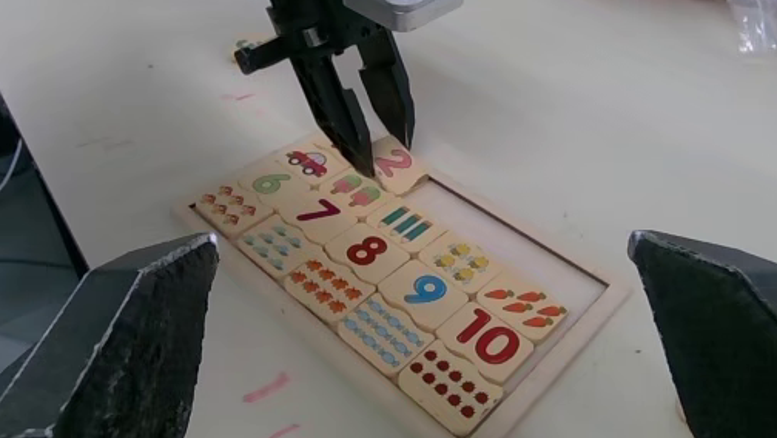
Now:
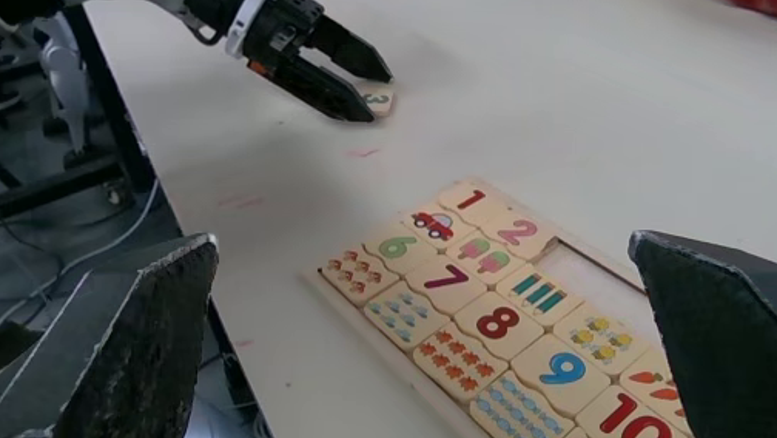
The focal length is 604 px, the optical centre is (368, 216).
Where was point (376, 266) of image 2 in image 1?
[251, 200]
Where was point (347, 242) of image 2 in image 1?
[221, 179]
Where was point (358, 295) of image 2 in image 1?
[232, 227]
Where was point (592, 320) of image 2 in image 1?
[455, 246]
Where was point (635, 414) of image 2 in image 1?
[489, 325]
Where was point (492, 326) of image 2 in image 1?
[361, 253]
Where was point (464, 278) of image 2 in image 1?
[336, 211]
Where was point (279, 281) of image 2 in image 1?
[149, 218]
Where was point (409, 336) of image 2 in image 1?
[281, 265]
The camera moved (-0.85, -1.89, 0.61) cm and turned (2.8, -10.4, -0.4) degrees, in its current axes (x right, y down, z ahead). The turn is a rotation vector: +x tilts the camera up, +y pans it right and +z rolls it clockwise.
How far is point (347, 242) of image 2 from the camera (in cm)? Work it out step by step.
In image 1: (221, 179)
Lens distortion: small
Corrected for the turn = (221, 179) rotated by (-2.8, 10.4, 0.4) degrees = (334, 209)
Shift in y = 209 - 242 = -33 px
Pixels from centre = 209 - 216 = -7 px
Depth = (focal length * move down - pixels from centre * move ahead) / shift = (604 * (-1.89) - (-7) * 0.61) / (-33) = (-1141.56 - (-4.27)) / (-33) = -1137.29 / (-33) = 34.5 cm
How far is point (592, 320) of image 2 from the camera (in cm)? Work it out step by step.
In image 1: (455, 246)
Lens distortion: small
Corrected for the turn = (455, 246) rotated by (-2.8, 10.4, 0.4) degrees = (571, 279)
Shift in y = 279 - 320 = -41 px
Pixels from centre = 279 - 216 = 63 px
Depth = (focal length * move down - pixels from centre * move ahead) / shift = (604 * (-1.89) - 63 * 0.61) / (-41) = (-1141.56 - 38.43) / (-41) = -1179.99 / (-41) = 28.8 cm
